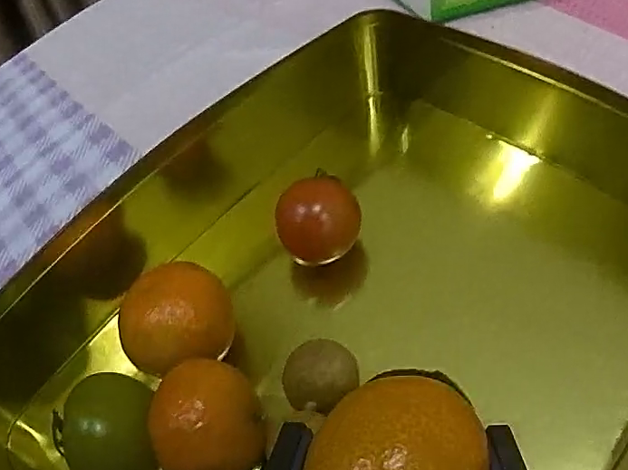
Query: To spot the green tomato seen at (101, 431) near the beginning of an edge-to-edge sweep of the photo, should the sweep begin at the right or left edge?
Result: Left.
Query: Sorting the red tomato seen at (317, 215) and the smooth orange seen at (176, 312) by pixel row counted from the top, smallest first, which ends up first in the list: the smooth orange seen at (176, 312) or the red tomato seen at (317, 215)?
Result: The red tomato.
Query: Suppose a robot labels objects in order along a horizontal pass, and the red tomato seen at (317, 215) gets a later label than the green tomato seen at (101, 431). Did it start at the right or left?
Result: Left.
